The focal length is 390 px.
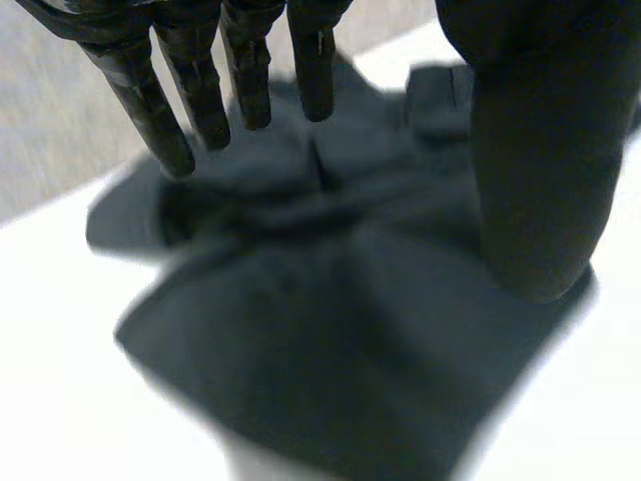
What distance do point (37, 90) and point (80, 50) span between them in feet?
0.290

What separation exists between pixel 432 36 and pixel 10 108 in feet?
2.453

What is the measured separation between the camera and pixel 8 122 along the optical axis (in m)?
0.587

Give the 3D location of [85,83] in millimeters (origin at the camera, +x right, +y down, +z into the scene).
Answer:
(-370, -252, 612)

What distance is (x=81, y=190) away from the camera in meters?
0.654

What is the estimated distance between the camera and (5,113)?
58.1cm

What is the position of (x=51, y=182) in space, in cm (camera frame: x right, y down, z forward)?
(-44.5, -10.1, 64.2)

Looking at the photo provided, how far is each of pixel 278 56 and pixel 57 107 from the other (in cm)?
38.1

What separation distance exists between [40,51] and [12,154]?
16.2cm

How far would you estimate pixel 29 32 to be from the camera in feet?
1.832

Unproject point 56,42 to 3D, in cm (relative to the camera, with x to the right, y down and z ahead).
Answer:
(-39.2, -29.8, 57.6)

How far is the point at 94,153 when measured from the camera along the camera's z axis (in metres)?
0.655

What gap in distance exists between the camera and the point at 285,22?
2.350 feet

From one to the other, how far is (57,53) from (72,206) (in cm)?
22.8

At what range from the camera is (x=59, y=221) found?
1.915 feet

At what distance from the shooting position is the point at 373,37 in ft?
2.640

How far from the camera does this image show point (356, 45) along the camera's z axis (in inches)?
31.29
